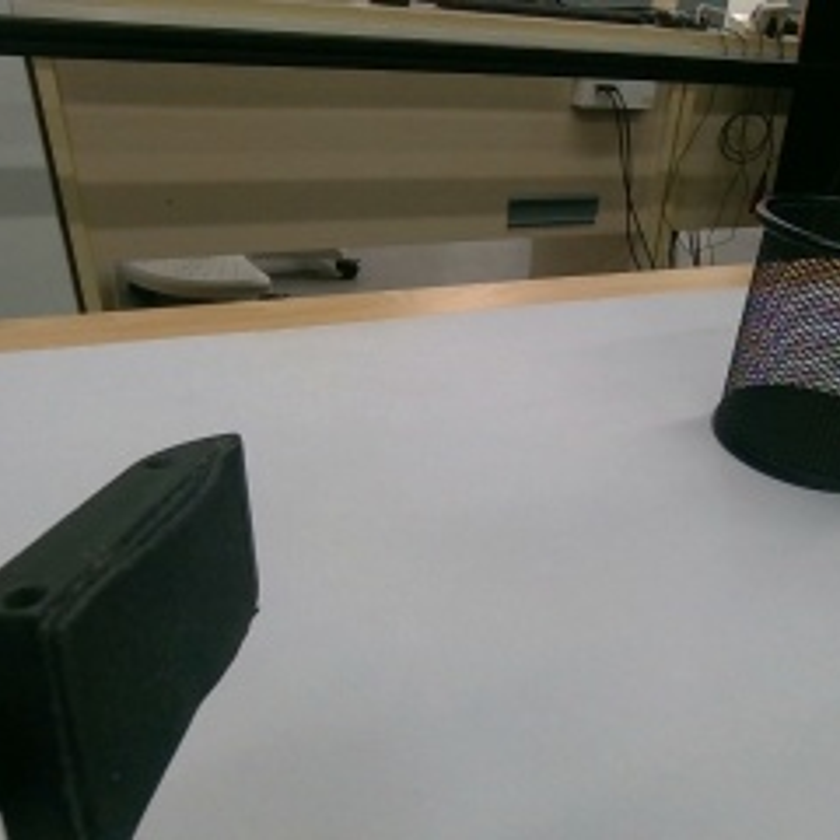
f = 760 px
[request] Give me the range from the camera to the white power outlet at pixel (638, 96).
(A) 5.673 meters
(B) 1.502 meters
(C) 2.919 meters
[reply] (B)
